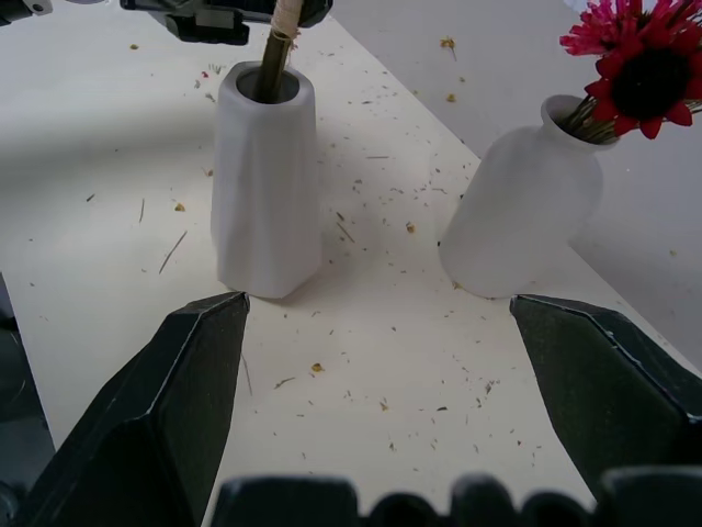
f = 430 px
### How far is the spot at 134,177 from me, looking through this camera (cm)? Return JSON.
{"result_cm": 34.2}

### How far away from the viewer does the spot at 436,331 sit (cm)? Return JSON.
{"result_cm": 31.6}

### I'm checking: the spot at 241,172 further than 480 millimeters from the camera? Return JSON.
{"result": false}

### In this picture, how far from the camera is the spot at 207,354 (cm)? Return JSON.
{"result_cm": 7.8}

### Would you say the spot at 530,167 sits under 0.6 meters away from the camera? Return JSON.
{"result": true}

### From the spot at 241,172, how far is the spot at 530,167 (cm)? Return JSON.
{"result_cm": 16.4}

